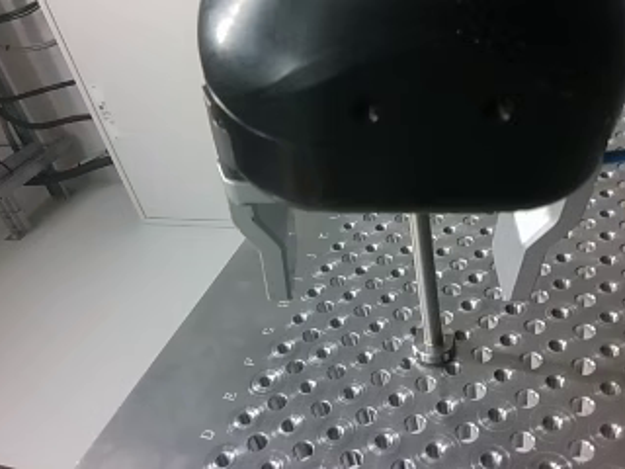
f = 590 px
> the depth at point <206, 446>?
24.3 cm
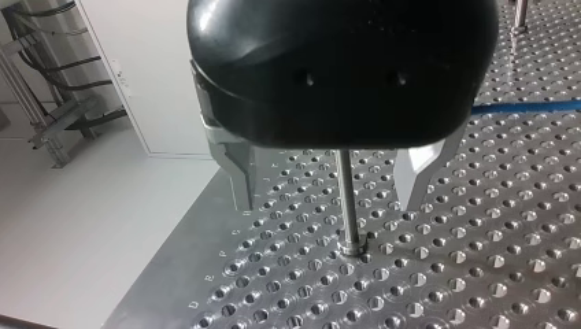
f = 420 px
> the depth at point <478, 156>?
31.3 cm
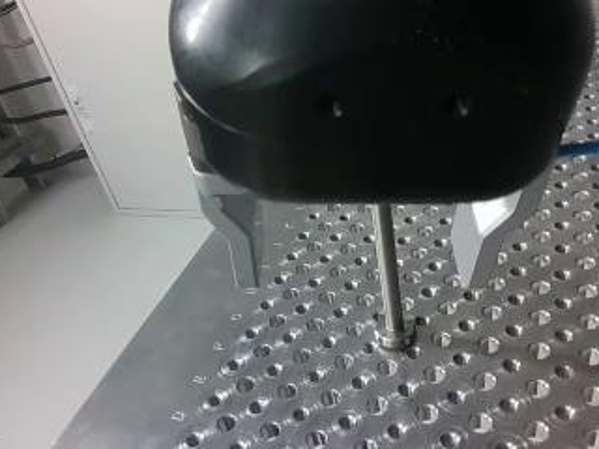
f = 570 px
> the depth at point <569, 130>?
38.1 cm
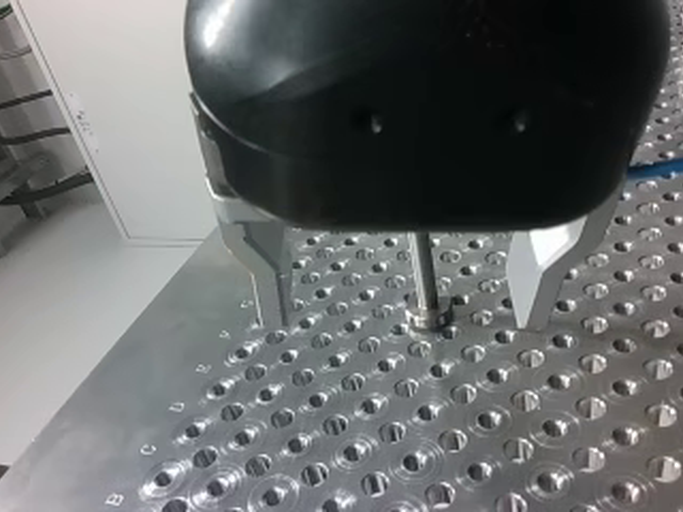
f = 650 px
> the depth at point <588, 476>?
18.5 cm
